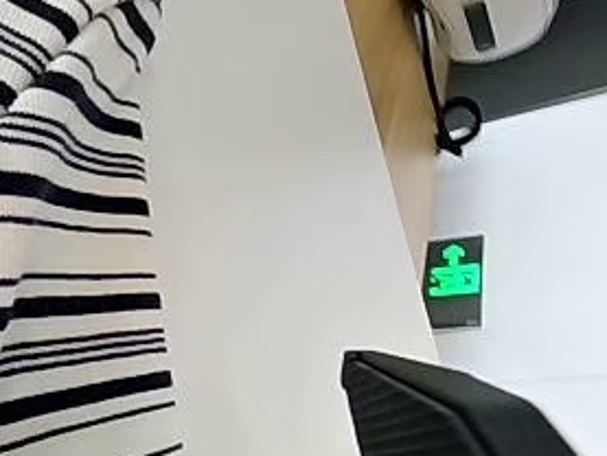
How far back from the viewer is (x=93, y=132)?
0.14 metres

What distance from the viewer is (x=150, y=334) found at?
15.2cm

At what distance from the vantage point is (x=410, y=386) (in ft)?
0.27

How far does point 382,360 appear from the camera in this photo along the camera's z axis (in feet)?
0.32

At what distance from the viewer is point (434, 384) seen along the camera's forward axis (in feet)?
0.26

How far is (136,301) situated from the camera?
0.15m

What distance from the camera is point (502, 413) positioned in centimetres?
7.2

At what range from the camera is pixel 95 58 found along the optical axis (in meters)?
0.14

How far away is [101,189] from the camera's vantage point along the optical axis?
0.14 meters
